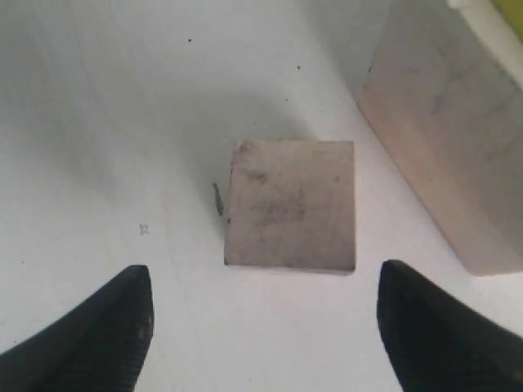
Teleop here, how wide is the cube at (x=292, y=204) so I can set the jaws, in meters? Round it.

0.04 m

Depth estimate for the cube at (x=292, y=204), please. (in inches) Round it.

5 in

